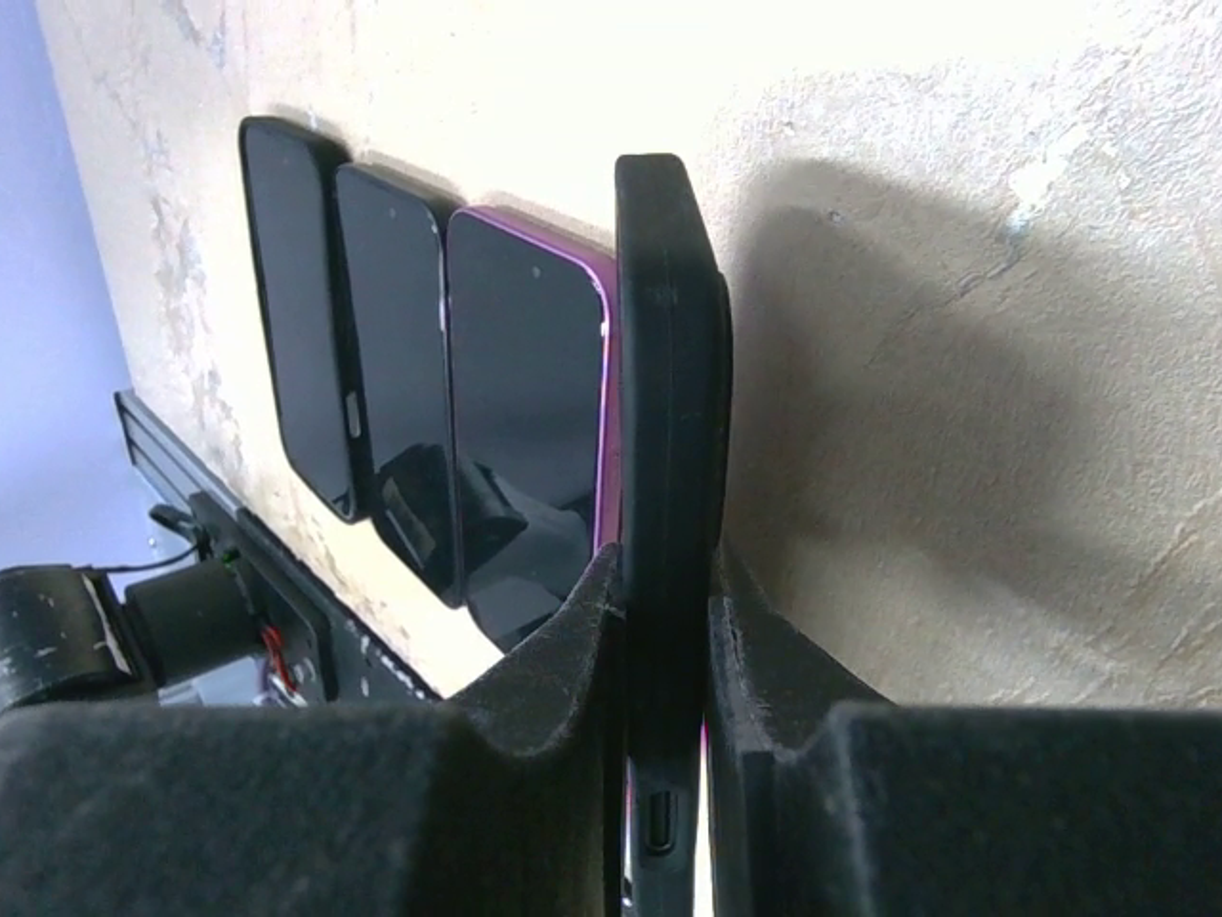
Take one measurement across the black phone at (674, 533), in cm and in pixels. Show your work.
Actual size ≈ 1.2 cm
Opposite edges: (624, 535), (719, 533)
Apparent size = √((719 - 624)² + (535 - 533)²) = 95 px
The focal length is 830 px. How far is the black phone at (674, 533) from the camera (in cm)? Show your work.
Distance from the camera = focal length × actual size / apparent size = 830 × 1.2 / 95 = 10.5 cm
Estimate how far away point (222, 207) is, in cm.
38.1
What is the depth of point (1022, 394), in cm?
13.5
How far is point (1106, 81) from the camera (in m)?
0.113
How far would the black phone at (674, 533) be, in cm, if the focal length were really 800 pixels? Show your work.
Distance from the camera = focal length × actual size / apparent size = 800 × 1.2 / 95 = 10.1 cm
